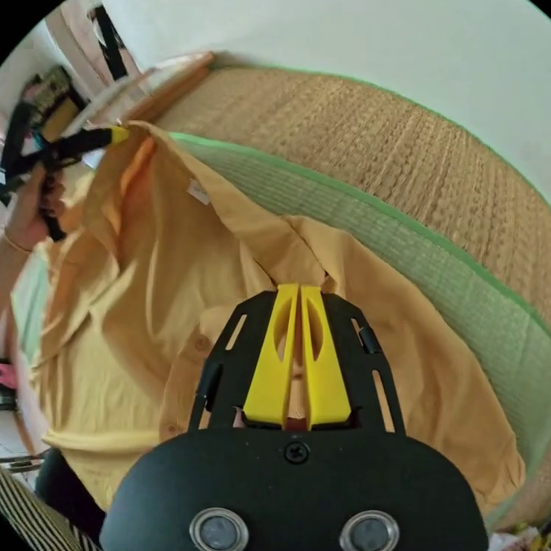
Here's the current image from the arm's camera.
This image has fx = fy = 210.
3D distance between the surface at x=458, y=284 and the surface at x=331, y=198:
25 cm
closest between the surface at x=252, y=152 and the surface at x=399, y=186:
The surface at x=399, y=186
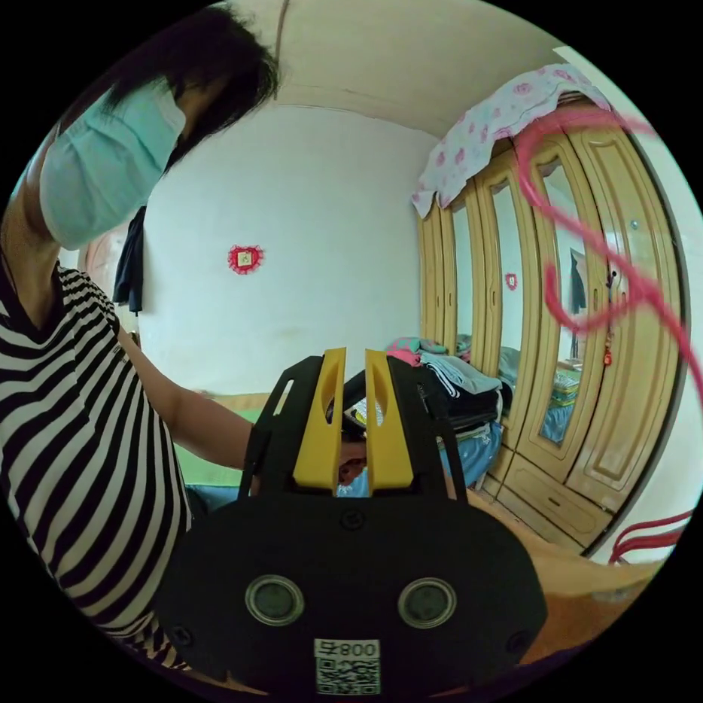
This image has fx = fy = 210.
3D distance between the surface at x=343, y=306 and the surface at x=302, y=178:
149 cm
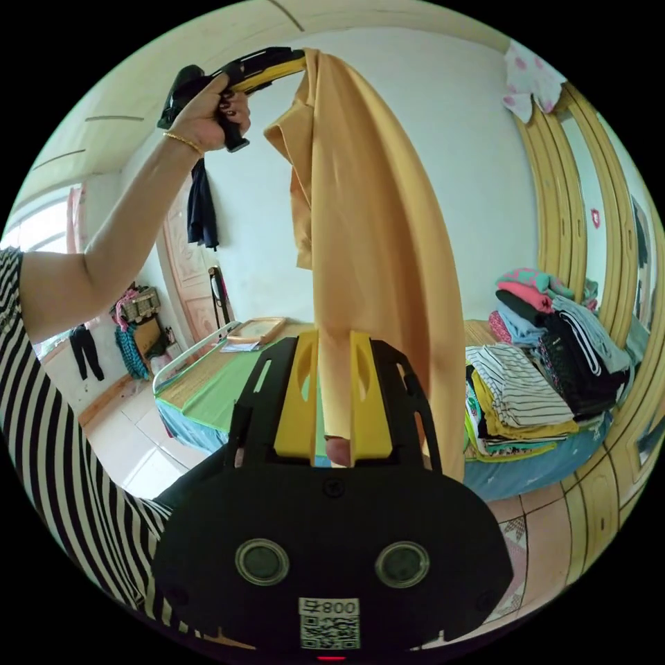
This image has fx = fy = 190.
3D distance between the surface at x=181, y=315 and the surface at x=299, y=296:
231 cm
